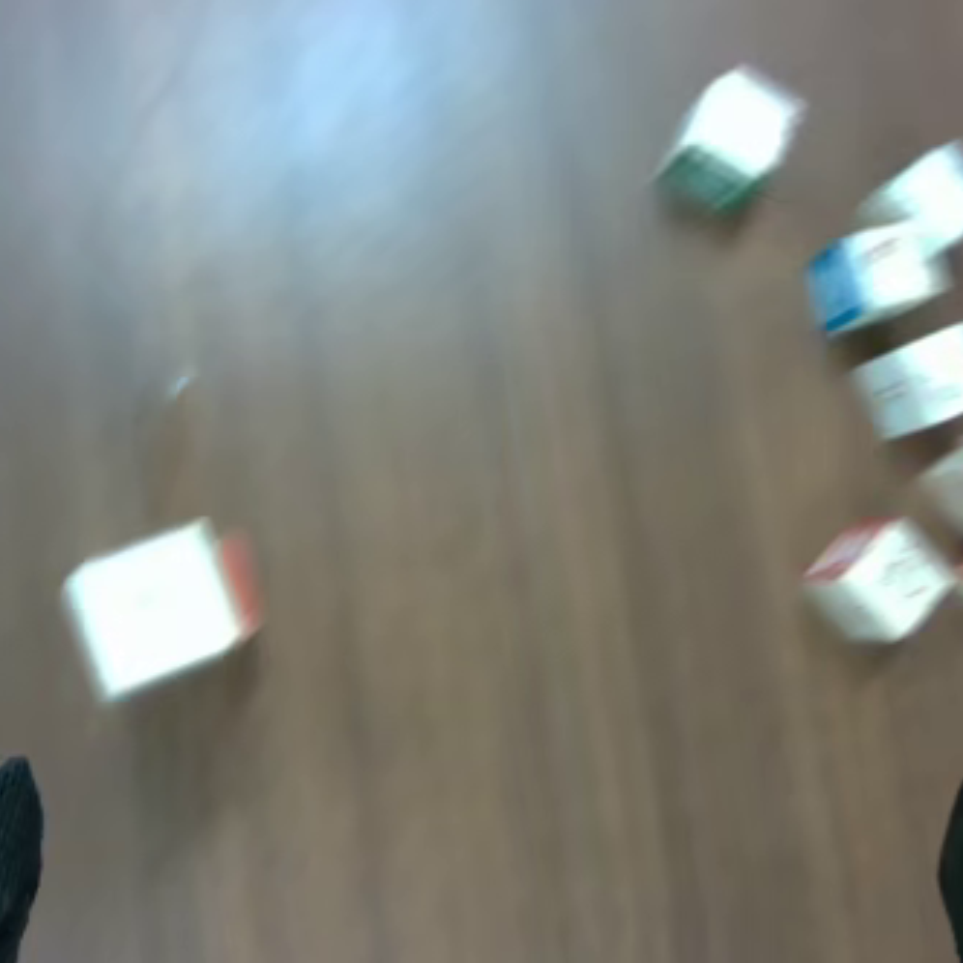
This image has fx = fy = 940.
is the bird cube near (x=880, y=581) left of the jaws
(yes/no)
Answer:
no
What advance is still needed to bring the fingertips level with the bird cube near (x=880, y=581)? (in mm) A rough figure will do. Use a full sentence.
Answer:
Along the gripper's pointing direction, the bird cube near (x=880, y=581) lies ahead of the fingertips by 207 millimeters.
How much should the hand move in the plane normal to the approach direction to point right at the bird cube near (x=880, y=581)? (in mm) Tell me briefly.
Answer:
Move the gripper 131 millimeters right and 94 millimeters down.
